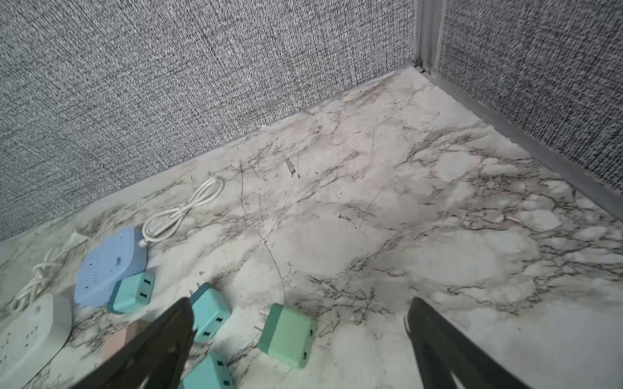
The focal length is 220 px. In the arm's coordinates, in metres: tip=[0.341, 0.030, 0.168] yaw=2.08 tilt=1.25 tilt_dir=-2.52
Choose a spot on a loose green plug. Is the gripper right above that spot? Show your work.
Loose green plug: at (288, 333)
Where the gripper would land: (354, 363)
Gap right in the image ≈ -0.055 m
Gap up in the image ≈ 0.020 m
Image right, in the arm's axes = (cos(yaw), sin(yaw)) = (cos(2.08), sin(2.08)) = (-0.487, 0.873)
Image up, in the arm's axes = (-sin(yaw), cos(yaw)) = (-0.873, -0.487)
Move = gap right × image right + gap up × image up = -0.055 × (-0.487, 0.873) + 0.020 × (-0.873, -0.487) = (0.009, -0.058) m
Target = tip + move = (0.341, 0.030) + (0.009, -0.058) = (0.350, -0.028) m
Length of the move = √(0.009² + (-0.058)²) = 0.059 m
Lined up (within 0.02 m)? 0.059 ≥ 0.02, so no
